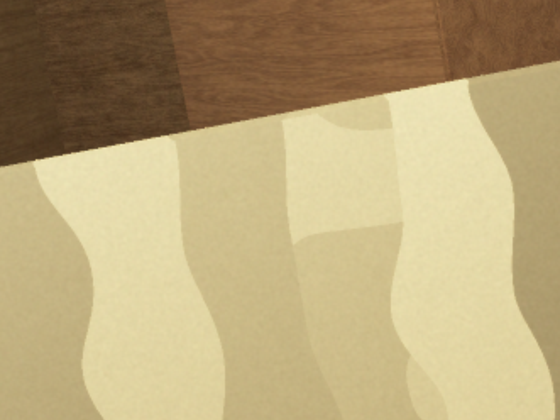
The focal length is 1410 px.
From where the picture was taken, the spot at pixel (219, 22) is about 1.360 m away.
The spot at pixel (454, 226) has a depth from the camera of 0.621 m.
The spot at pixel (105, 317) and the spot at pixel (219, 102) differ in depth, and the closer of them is the spot at pixel (105, 317).
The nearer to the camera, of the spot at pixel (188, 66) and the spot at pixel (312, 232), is the spot at pixel (312, 232).
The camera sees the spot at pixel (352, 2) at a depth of 1.177 m.
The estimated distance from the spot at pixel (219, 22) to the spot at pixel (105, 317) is 0.772 m.
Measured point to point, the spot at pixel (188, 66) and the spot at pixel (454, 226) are 0.841 m apart.
